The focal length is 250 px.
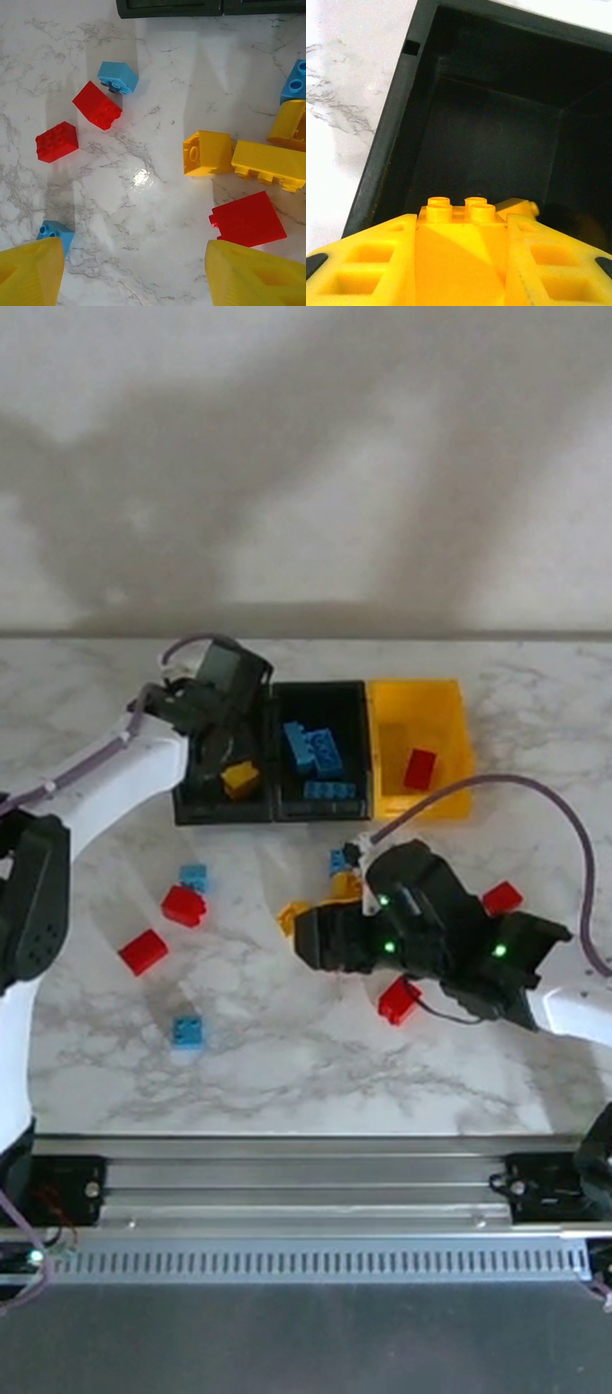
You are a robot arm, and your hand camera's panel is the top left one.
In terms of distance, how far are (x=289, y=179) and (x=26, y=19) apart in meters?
0.478

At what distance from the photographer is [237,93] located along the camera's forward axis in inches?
9.27

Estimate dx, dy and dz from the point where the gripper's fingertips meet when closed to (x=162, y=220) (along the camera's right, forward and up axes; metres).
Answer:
(0.016, 0.137, -0.024)

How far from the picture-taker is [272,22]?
24.1cm

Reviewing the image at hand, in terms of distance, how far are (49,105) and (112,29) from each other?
132mm

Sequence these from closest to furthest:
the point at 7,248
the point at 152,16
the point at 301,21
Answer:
the point at 301,21 < the point at 152,16 < the point at 7,248

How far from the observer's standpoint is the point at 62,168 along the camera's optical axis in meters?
0.295

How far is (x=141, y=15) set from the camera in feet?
0.901

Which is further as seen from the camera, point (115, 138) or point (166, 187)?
point (115, 138)

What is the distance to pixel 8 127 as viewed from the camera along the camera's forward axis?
0.363 m

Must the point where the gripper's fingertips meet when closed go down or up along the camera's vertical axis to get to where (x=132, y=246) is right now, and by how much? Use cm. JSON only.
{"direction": "down", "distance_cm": 5.1}

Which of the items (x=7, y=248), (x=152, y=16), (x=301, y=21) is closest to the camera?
(x=301, y=21)

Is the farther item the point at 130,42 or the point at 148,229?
the point at 130,42

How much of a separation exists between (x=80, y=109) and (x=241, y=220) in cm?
19.0

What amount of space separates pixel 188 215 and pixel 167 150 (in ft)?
0.212

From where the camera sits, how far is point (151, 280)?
21.8 cm

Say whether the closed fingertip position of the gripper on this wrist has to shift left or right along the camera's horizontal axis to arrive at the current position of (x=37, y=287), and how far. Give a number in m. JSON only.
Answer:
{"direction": "left", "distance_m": 0.026}

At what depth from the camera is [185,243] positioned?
0.708 feet

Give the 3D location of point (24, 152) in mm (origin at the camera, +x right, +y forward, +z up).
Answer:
(-178, 332, 0)

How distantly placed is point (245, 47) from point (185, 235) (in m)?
0.182

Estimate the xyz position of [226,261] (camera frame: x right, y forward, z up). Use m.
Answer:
(0.021, 0.075, -0.032)

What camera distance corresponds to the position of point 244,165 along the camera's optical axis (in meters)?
0.184

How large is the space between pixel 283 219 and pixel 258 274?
0.140m

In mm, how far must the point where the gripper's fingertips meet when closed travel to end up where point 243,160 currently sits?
122

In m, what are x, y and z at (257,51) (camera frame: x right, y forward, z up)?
(0.096, 0.239, 0.093)

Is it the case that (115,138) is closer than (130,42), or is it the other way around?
(115,138)

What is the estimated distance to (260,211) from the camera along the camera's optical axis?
0.564ft
